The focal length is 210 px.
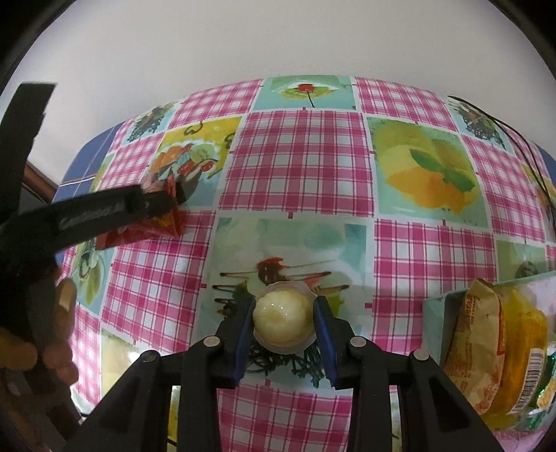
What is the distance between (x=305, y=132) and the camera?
0.18 m

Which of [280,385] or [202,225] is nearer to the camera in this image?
[280,385]

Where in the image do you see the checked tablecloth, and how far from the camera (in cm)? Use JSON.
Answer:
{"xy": [299, 156], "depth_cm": 17.0}

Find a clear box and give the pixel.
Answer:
(434, 313)

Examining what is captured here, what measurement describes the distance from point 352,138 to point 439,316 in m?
0.16

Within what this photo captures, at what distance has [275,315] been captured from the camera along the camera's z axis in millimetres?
101

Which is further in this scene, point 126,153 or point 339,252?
point 126,153

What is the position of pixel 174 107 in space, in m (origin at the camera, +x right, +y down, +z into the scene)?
(-0.163, -0.210, 0.248)

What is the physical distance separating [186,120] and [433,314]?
1.044 ft

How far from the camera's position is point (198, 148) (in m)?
0.20

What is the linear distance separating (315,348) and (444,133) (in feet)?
0.80

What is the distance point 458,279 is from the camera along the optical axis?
0.12 metres

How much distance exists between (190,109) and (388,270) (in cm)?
30.2

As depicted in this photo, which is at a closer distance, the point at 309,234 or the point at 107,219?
the point at 107,219

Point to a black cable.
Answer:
[528,150]

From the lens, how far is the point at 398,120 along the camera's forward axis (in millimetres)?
170

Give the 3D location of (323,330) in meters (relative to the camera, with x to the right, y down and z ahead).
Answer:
(0.017, 0.036, 0.084)

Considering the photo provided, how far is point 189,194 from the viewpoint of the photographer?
180 millimetres

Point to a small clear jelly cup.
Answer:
(282, 320)

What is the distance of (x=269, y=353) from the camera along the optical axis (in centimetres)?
12.7

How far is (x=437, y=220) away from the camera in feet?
0.44
